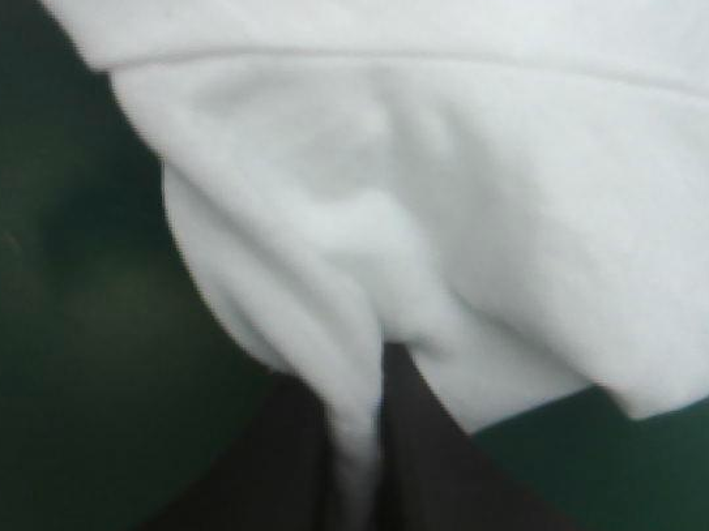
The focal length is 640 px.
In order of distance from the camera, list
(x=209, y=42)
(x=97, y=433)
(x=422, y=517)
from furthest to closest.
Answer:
(x=97, y=433)
(x=209, y=42)
(x=422, y=517)

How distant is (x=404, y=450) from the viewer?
0.272 feet

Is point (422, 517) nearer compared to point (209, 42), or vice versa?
point (422, 517)

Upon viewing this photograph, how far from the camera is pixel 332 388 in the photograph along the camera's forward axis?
99 mm

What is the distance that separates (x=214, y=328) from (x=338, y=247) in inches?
0.98

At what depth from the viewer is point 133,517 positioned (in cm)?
12.5

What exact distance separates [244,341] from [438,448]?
0.124ft

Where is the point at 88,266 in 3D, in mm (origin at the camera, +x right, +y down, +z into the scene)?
(-42, 0, 102)

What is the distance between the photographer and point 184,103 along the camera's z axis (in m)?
0.09

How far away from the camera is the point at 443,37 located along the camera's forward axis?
9.5 cm

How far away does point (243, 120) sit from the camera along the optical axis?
9.6 cm

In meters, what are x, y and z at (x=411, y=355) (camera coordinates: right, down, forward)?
(0.010, 0.015, 0.111)

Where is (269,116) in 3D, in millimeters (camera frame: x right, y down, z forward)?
(-13, -23, 96)

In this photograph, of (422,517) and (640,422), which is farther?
(640,422)

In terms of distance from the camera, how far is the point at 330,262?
0.10 m

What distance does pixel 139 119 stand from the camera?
0.09 metres

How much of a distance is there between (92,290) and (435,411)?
57mm

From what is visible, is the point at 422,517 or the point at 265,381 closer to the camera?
the point at 422,517

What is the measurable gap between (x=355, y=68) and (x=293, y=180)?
0.02m

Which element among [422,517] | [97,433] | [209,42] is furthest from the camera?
[97,433]

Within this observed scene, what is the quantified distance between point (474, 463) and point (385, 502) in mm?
21

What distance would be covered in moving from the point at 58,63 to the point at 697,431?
0.12 metres

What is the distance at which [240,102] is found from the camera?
0.10 metres
